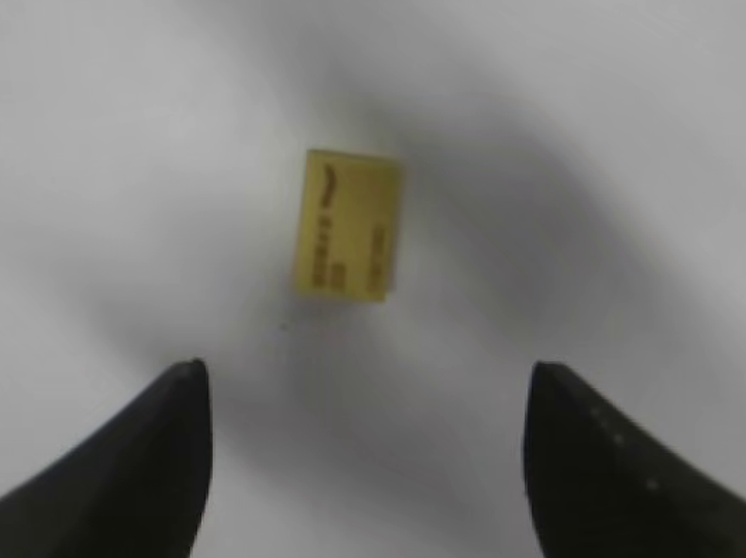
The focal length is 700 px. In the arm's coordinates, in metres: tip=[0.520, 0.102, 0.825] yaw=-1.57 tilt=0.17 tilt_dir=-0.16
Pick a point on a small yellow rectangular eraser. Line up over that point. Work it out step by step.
Small yellow rectangular eraser: at (353, 191)
Where the gripper would land: (357, 322)
Error right in the image ≈ -0.001 m
Error up in the image ≈ 0.033 m
Image right, in the arm's axes = (cos(yaw), sin(yaw)) = (cos(-1.57), sin(-1.57)) = (0.001, -1.000)
Image up, in the arm's axes = (-sin(yaw), cos(yaw)) = (1.000, 0.001)
Move = error right · image right + error up · image up = -0.001 · (0.001, -1.000) + 0.033 · (1.000, 0.001) = (0.033, 0.001) m
Goal = tip + move = (0.520, 0.102) + (0.033, 0.001) = (0.553, 0.103) m
Distance to move = √(0.033² + 0.001²) = 0.033 m
Already lined up (within 0.02 m)? 0.033 ≥ 0.02, so no
